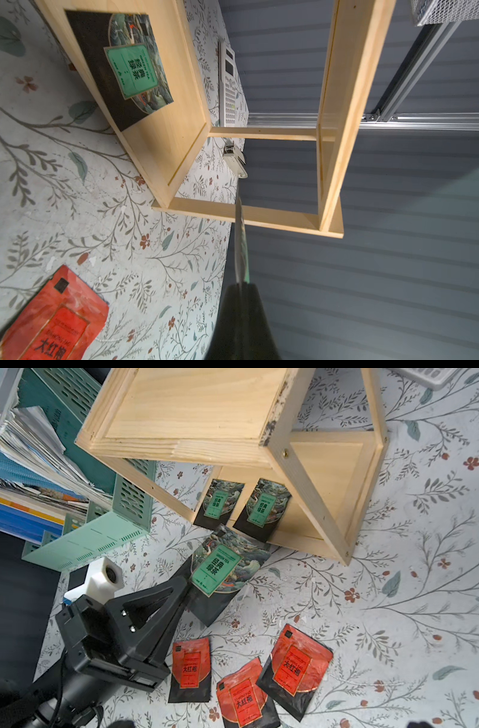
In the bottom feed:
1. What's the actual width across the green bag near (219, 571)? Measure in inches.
3.4 in
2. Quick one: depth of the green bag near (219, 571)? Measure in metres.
0.279 m
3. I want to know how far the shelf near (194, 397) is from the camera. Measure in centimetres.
28.9 cm
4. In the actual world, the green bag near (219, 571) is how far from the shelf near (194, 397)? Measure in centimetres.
16.6 cm
